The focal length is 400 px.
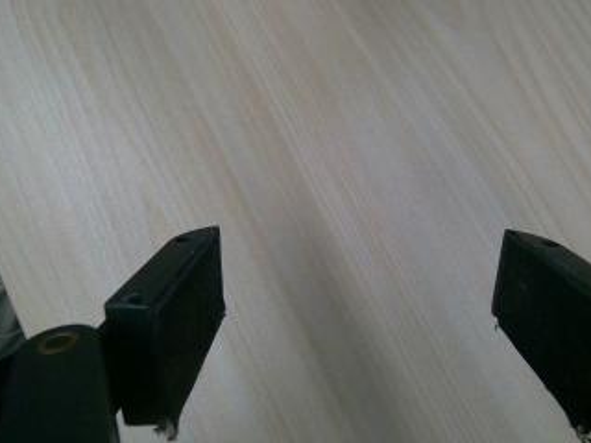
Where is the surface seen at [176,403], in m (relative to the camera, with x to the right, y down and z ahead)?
(-0.022, 0.034, 0.076)

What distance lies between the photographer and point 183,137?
0.186 m

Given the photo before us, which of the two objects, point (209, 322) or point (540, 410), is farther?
point (540, 410)

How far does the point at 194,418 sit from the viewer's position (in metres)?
0.167

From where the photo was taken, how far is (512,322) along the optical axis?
90mm

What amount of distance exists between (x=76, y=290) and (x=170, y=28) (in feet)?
0.418

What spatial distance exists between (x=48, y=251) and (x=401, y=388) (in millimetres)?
162

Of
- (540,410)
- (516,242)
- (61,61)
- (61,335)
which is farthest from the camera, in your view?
(61,61)

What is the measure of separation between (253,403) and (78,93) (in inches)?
6.26

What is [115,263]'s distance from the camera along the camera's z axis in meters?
0.177

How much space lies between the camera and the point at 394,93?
18.8 cm

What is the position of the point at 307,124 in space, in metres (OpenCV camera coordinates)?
(0.006, -0.045, 0.186)

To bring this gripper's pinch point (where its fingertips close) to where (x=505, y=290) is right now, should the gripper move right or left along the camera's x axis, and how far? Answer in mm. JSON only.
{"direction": "right", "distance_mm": 36}

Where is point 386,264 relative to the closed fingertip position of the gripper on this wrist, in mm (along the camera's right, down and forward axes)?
(25, 13, 64)

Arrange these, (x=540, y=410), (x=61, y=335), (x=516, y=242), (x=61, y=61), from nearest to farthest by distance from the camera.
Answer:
(x=61, y=335), (x=516, y=242), (x=540, y=410), (x=61, y=61)

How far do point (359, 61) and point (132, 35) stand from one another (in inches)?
4.26

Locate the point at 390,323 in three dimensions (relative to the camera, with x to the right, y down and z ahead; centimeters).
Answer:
(4.1, 4.4, 17.1)

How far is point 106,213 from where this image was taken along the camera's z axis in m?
0.181

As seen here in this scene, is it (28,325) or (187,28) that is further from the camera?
(187,28)

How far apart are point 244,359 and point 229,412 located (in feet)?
0.072

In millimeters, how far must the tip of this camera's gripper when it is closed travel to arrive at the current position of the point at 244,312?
79

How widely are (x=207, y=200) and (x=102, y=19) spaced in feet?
0.336

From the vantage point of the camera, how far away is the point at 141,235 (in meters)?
0.179

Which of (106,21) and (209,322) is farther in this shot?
(106,21)

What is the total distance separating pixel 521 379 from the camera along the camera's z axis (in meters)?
0.167

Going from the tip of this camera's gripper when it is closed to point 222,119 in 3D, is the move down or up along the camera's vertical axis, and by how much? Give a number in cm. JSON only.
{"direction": "up", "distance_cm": 5.4}

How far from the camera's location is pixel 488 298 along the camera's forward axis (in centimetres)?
17.3
